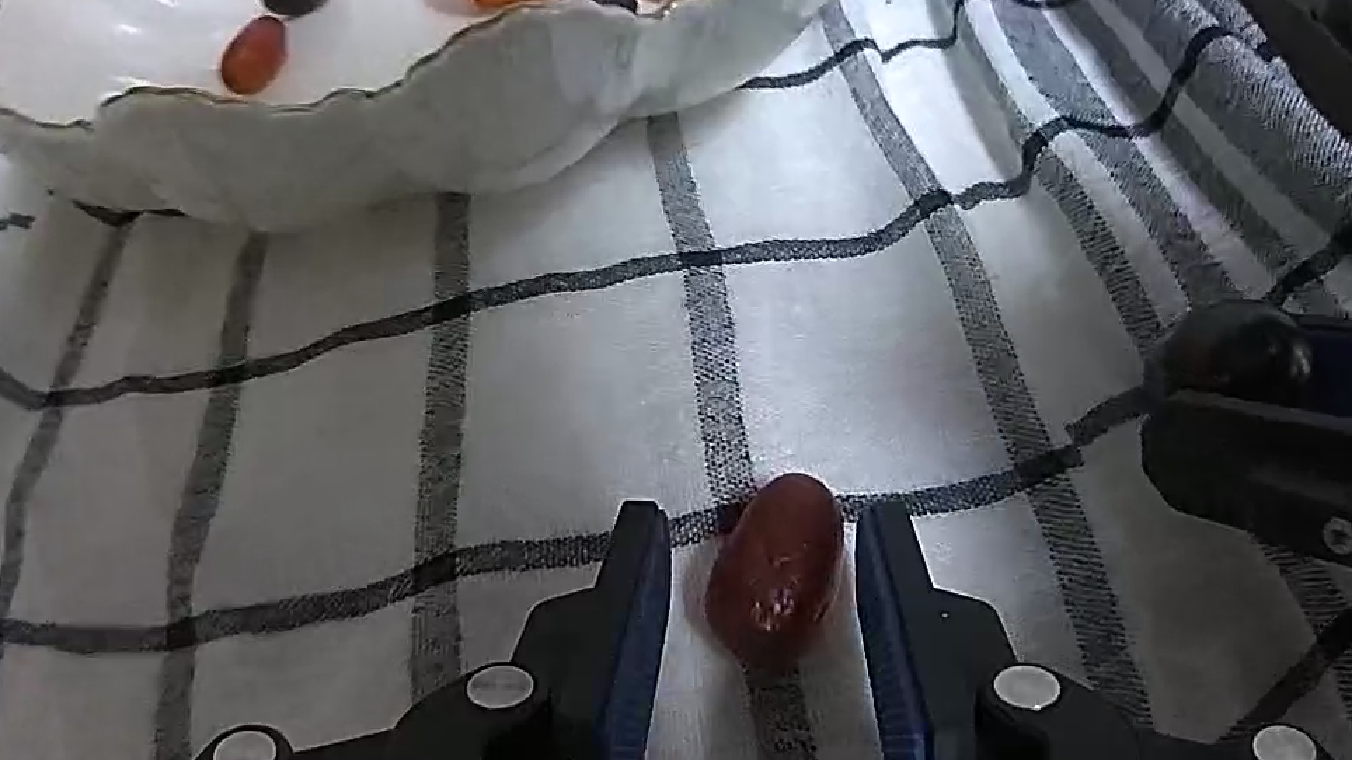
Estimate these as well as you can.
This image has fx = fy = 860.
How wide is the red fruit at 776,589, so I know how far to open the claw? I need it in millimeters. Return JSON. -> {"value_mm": 19}
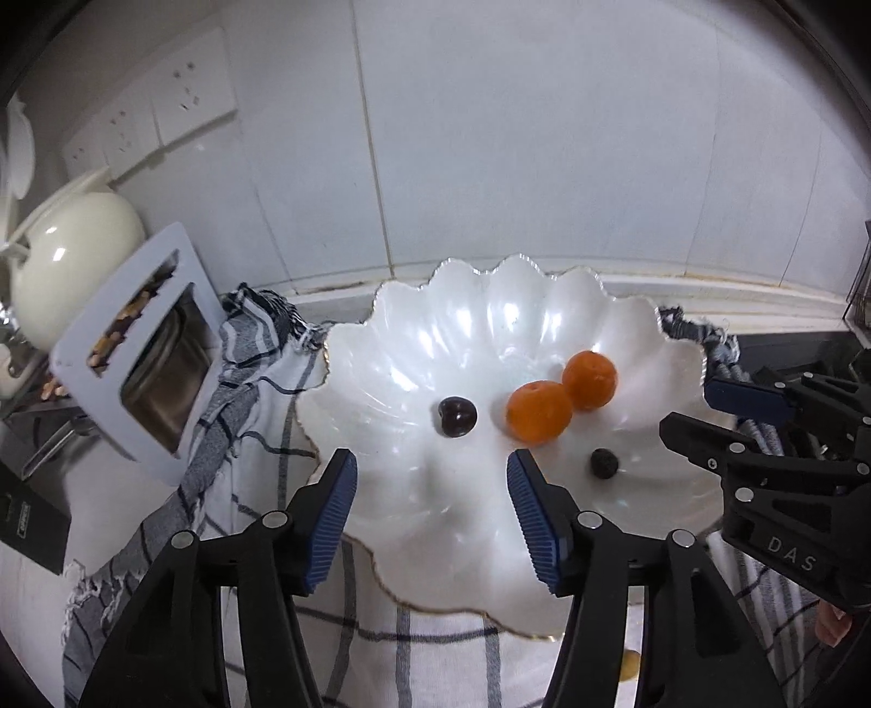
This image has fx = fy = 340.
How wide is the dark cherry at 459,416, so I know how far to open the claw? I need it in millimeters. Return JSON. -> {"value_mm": 26}
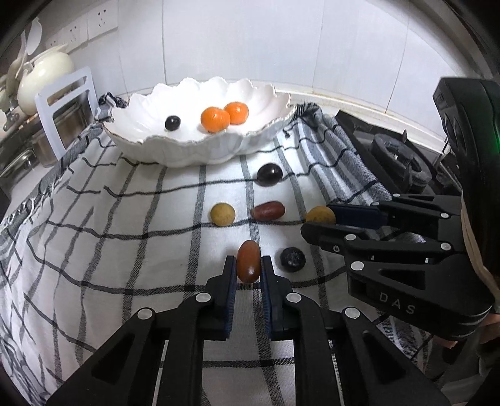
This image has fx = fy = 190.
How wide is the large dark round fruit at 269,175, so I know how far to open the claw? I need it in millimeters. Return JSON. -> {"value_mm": 30}
